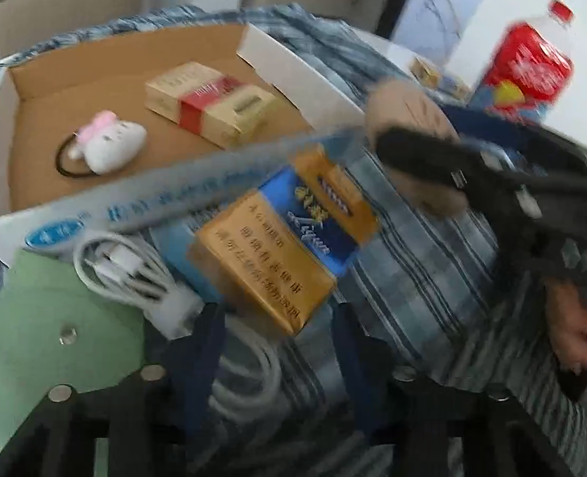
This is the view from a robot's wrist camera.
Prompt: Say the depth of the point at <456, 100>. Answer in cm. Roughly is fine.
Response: 40 centimeters

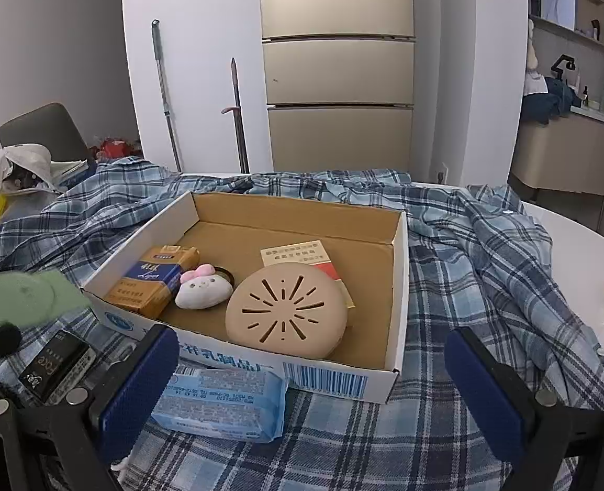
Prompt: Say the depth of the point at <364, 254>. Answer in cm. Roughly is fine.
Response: 31 centimeters

